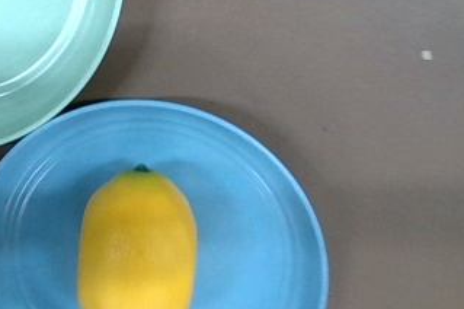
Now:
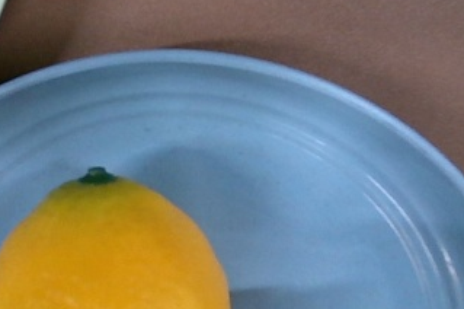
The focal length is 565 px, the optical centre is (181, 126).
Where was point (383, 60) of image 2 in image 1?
[276, 121]
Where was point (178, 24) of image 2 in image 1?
[177, 86]
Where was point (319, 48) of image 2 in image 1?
[245, 110]
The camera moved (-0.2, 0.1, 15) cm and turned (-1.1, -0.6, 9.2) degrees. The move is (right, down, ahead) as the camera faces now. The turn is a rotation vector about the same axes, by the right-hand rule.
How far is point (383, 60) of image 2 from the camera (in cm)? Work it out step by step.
Same point in image 1: (276, 121)
Lens distortion: small
Corrected for the turn = (276, 121) rotated by (1.1, 0.6, -9.2) degrees = (279, 95)
Parallax in x = 279 - 383 = -104 px
Pixels from centre = 279 - 181 = 98 px
Depth = (focal length * move right - pixels from centre * move ahead) / parallax = (565 * (-0.2) - 98 * 15) / (-104) = (-113 - 1470) / (-104) = -1583 / (-104) = 15.2 cm
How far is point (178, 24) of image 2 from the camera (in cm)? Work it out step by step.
Same point in image 1: (177, 86)
Lens distortion: small
Corrected for the turn = (177, 86) rotated by (1.1, 0.6, -9.2) degrees = (176, 76)
Parallax in y = 76 - 24 = 52 px
Pixels from centre = 76 - 126 = -50 px
Depth = (focal length * move down - pixels from centre * move ahead) / parallax = (565 * 0.1 - (-50) * 15) / 52 = (56.5 - (-750)) / 52 = 806.5 / 52 = 15.5 cm
